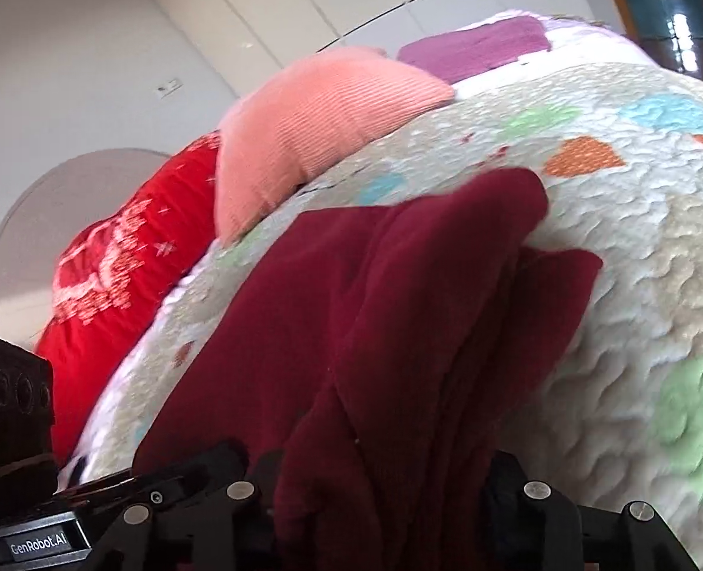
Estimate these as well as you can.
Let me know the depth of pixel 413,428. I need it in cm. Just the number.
8.9

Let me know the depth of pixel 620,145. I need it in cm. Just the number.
20.2

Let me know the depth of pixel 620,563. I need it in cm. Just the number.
4.4

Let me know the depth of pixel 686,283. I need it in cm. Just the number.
11.7

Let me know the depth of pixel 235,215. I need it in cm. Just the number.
53.1

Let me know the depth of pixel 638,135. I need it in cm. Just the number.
19.8

